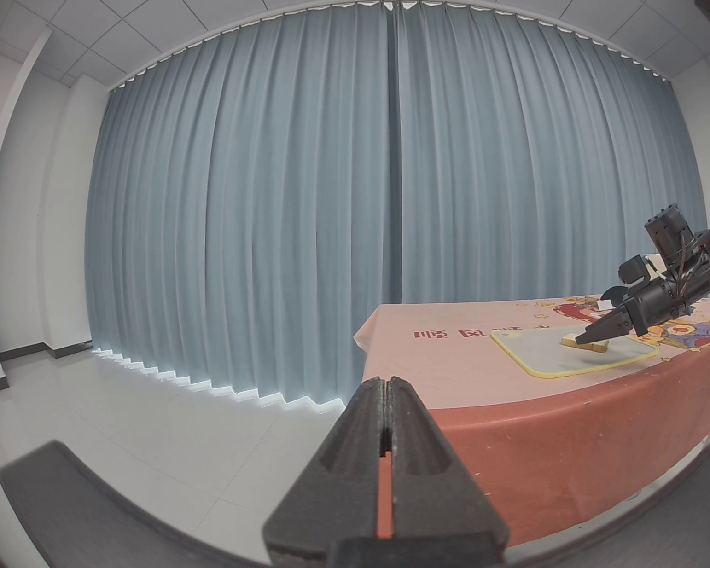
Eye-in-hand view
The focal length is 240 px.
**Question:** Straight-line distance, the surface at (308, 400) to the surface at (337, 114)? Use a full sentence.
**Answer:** The distance separating the surface at (308, 400) and the surface at (337, 114) is roughly 1.74 m.

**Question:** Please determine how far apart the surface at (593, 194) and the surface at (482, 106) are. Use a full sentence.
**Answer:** Taking depth into account, the surface at (593, 194) and the surface at (482, 106) are 0.92 m apart.

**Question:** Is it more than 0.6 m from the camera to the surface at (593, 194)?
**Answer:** yep

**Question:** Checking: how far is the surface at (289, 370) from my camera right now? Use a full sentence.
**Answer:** Relative to the camera, the surface at (289, 370) sits at a depth of 1.41 m.

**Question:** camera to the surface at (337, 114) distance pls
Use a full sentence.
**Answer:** The surface at (337, 114) lies at roughly 1.21 m from the camera.

